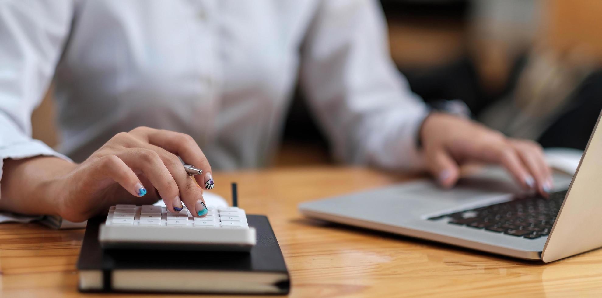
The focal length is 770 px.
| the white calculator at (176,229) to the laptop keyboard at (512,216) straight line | 0.34 metres |
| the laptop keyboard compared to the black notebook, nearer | the black notebook |
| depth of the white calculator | 0.52 metres |
